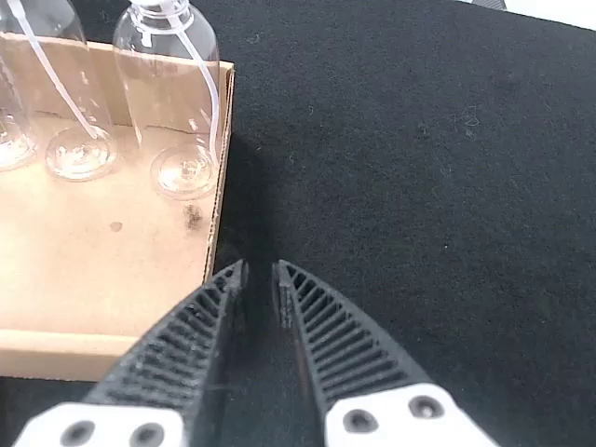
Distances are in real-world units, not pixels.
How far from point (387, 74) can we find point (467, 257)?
0.172 meters

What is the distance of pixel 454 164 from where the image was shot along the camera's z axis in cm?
31.1

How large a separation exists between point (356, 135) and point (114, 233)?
0.181 metres

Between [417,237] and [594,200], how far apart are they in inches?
5.78

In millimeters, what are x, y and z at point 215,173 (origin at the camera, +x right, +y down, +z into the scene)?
(-48, -29, 265)

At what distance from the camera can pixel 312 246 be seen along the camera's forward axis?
0.865ft

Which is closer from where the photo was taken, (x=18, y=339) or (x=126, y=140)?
(x=18, y=339)

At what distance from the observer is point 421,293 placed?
0.253 metres

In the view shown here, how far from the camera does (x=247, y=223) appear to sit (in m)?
0.269

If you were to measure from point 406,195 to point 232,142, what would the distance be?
128mm

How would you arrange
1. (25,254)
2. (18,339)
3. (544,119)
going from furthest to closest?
(544,119) → (25,254) → (18,339)

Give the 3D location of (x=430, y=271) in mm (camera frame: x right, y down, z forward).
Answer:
(85, 31, 261)

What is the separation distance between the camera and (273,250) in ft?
0.855

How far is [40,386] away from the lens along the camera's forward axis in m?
0.206

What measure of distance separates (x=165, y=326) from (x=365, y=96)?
281mm

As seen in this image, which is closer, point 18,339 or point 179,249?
point 18,339

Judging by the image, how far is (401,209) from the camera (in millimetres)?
284

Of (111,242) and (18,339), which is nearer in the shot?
(18,339)

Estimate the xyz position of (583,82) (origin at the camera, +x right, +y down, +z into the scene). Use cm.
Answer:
(26.5, -12.6, 38.4)

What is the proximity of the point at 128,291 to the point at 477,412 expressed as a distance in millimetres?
198

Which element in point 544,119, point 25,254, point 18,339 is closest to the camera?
point 18,339

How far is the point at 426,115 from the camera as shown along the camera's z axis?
1.097 ft

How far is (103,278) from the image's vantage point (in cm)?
23.8
